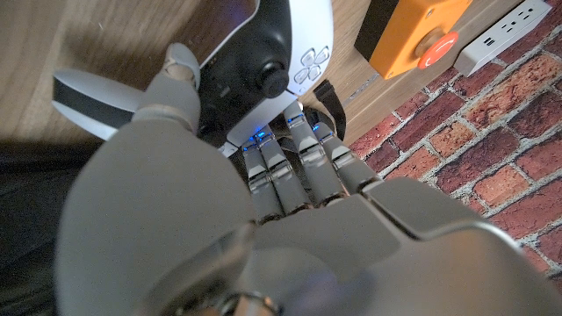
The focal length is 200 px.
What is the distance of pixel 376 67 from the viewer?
24.2cm

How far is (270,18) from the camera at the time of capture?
0.094 metres

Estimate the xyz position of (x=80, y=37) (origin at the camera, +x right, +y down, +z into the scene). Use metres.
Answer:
(-0.126, -0.074, 0.125)

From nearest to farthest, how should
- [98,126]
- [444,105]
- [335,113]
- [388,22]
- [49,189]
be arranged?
[98,126]
[49,189]
[388,22]
[335,113]
[444,105]

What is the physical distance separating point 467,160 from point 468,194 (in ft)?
0.259

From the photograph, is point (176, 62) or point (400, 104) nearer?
point (176, 62)

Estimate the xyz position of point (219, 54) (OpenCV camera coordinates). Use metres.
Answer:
(-0.031, -0.054, 0.105)

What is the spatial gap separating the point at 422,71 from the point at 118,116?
56.4 centimetres

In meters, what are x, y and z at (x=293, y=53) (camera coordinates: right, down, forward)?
(0.009, -0.054, 0.105)

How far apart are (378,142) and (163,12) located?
0.604 metres

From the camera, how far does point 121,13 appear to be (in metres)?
0.126

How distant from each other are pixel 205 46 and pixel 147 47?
0.141 feet

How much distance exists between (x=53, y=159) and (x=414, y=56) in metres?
0.374

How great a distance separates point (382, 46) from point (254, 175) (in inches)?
8.38

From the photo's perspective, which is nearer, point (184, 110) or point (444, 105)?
point (184, 110)

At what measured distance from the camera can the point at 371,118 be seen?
1.712 ft

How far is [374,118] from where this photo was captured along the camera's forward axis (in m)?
0.538

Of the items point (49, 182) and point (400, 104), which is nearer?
point (49, 182)

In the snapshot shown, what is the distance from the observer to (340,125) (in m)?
0.406

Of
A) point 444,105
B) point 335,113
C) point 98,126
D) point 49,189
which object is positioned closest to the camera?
point 98,126

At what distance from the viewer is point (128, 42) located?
139 millimetres

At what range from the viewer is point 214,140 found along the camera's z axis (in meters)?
0.126

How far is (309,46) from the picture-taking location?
0.106 m
